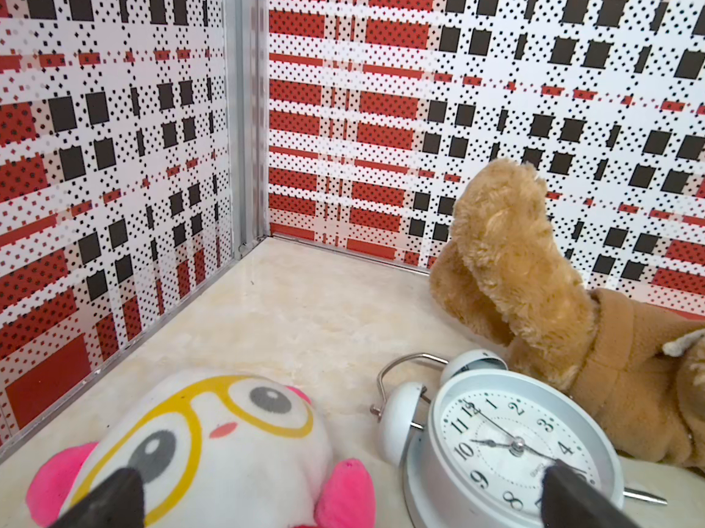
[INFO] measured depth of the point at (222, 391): 0.21m
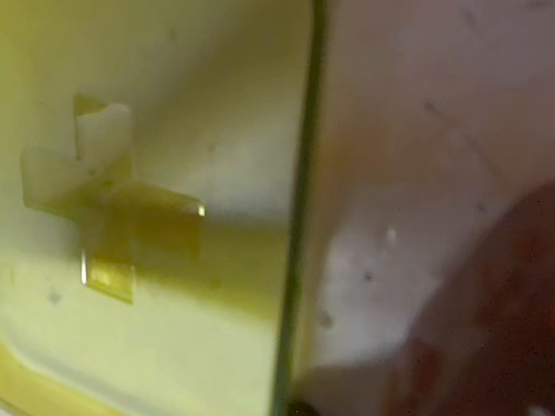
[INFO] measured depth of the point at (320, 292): 0.10m
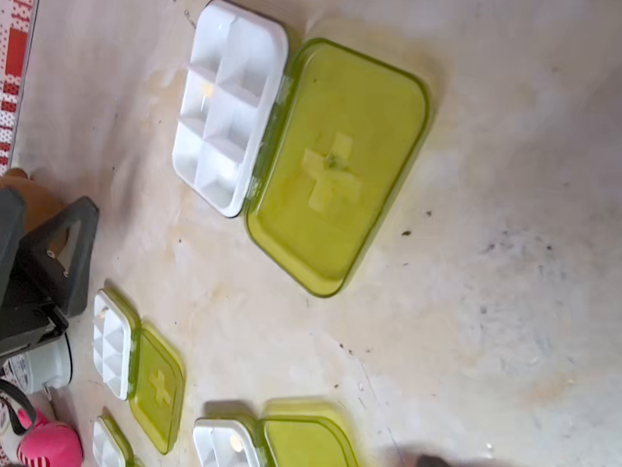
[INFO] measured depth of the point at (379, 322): 0.20m
